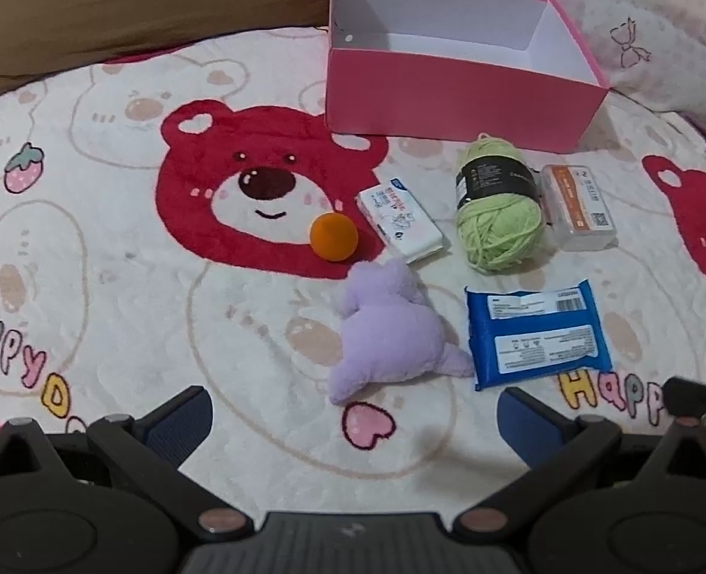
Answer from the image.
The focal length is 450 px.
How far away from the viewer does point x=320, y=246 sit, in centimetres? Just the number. 35.6
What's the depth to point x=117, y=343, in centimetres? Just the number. 31.9
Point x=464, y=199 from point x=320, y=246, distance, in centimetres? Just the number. 12.6
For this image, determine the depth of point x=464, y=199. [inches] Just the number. 14.2
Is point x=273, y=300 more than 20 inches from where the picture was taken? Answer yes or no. no
